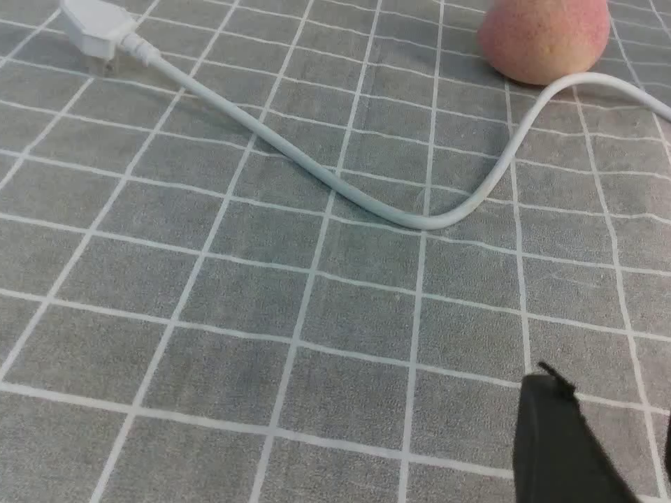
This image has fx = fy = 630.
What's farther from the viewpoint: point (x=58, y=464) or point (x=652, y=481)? Looks like point (x=652, y=481).
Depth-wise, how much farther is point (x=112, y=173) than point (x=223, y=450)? About 8.0 centimeters further away.
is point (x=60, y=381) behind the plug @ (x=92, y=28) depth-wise no
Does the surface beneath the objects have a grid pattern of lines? Yes, the grey surface is marked with a grid of white lines.
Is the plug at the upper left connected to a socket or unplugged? Unplugged
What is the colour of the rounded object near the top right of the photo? Pinkish, peach-like
